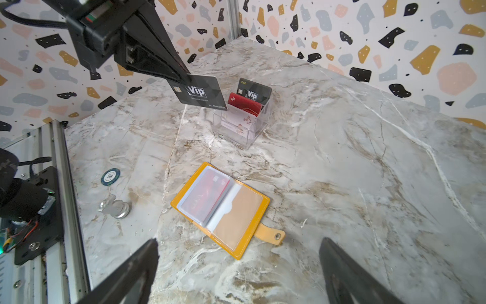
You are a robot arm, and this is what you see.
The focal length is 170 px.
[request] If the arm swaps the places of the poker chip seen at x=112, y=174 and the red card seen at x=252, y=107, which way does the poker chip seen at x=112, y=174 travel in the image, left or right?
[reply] right
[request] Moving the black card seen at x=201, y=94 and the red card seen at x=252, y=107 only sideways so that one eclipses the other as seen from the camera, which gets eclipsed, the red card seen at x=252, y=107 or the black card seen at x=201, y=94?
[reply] the red card
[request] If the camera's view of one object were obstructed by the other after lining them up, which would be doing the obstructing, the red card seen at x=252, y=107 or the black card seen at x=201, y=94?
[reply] the black card
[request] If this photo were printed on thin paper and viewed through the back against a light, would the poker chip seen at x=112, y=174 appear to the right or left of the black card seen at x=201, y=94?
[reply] right
